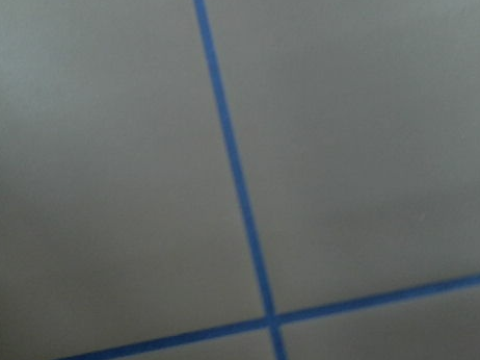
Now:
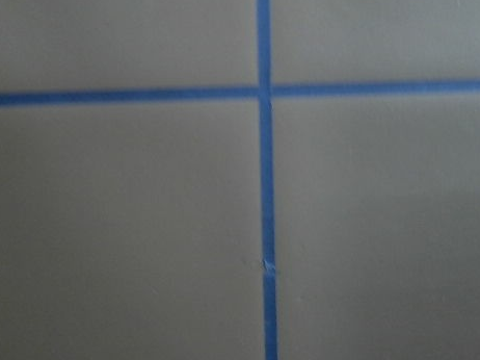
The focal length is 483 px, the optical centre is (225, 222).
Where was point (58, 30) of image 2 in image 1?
[100, 303]
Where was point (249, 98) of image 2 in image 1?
[260, 329]
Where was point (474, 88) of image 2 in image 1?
[456, 288]
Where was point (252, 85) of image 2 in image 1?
[260, 318]
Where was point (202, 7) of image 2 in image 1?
[209, 264]
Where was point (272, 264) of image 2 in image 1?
out of view
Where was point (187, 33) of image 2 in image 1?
[201, 287]
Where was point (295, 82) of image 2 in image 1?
[297, 311]
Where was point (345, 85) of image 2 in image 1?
[340, 306]
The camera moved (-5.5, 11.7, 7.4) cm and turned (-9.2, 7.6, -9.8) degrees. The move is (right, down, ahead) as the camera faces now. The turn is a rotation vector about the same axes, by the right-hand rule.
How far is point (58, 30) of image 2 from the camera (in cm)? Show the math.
Same point in image 1: (100, 303)
Lens distortion: small
With the camera's turn undone = (100, 303) rotated by (9.2, -7.6, 9.8) degrees = (25, 198)
Shift in y = 198 - 30 = 168 px
Pixels from centre = 198 - 222 = -24 px
Depth = (focal length * move down - pixels from centre * move ahead) / shift = (483 * 11.7 - (-24) * 7.4) / 168 = (5651.1 - (-177.6)) / 168 = 5828.7 / 168 = 34.7 cm
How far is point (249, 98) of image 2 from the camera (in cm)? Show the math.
Same point in image 1: (260, 329)
Lens distortion: small
With the camera's turn undone = (260, 329) rotated by (9.2, -7.6, 9.8) degrees = (184, 249)
Shift in y = 249 - 98 = 151 px
Pixels from centre = 249 - 222 = 27 px
Depth = (focal length * move down - pixels from centre * move ahead) / shift = (483 * 11.7 - 27 * 7.4) / 151 = (5651.1 - 199.8) / 151 = 5451.3 / 151 = 36.1 cm
